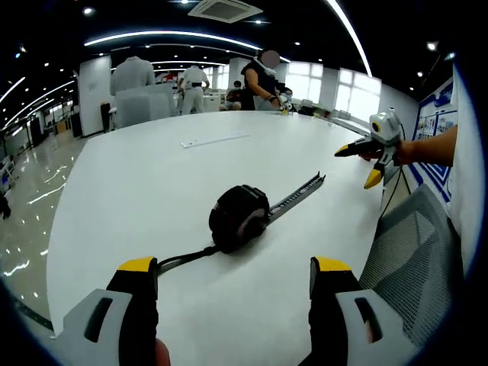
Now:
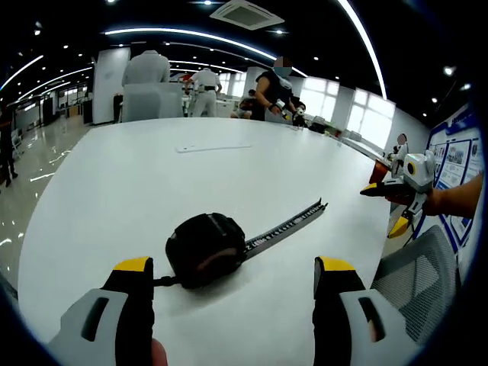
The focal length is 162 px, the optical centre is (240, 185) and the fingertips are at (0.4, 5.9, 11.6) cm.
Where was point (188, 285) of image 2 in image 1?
[227, 250]
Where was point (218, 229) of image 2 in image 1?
[251, 194]
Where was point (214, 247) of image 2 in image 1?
[249, 209]
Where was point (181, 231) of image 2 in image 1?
[222, 201]
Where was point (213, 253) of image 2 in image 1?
[249, 214]
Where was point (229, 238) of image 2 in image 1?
[260, 200]
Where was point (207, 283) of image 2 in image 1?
[242, 245]
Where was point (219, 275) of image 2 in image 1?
[251, 238]
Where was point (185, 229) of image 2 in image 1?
[225, 199]
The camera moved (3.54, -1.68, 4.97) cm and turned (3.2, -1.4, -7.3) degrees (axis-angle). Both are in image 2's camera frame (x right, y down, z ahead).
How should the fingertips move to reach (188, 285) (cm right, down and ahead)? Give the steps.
Match in image 1: (227, 250)
Lens distortion: too large to triangulate
Depth by eye ≈ 14.9 cm
Right of the camera ≈ -5.8 cm
Down from the camera ≈ 11.2 cm
From the fingertips = (right, down, depth) - fingertips = (-5.8, 11.2, 14.9) - (0.4, 5.9, 11.6) = (-6.2, 5.3, 3.3) cm
Would the fingertips close on that exact spot? no
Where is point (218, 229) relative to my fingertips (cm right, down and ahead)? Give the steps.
Match in image 1: (251, 194)
Lens distortion: small
Without the rotation = (251, 194) rotated by (-3.2, 1.4, 7.3) degrees = (253, 205)
Parallax in x = 253 - 218 = 35 px
Pixels from centre = 253 - 240 = 13 px
Depth = (focal length · move right - pixels from centre · move ahead) / parallax = (162 · 3.54 - 13 · 4.97) / 35 = (573.48 - 64.61) / 35 = 508.87 / 35 = 14.5 cm
Right of the camera ≈ -2.1 cm
Down from the camera ≈ 4.1 cm
From the fingertips = (right, down, depth) - fingertips = (-2.1, 4.1, 14.5) - (0.4, 5.9, 11.6) = (-2.5, -1.8, 2.9) cm
Would the fingertips close on that exact spot? no
